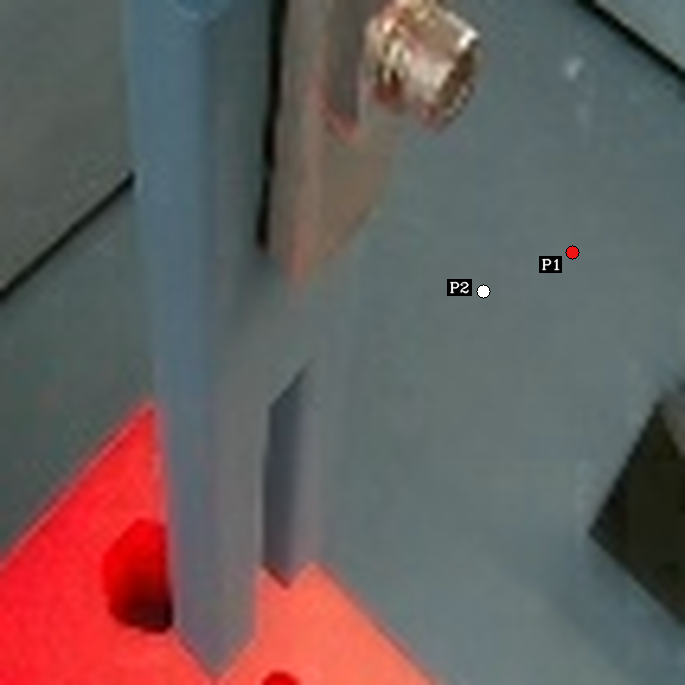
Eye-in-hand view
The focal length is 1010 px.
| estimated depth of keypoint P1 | 53.0 cm. |
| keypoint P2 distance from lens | 50.8 cm. |
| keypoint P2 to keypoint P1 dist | 5.4 cm. |
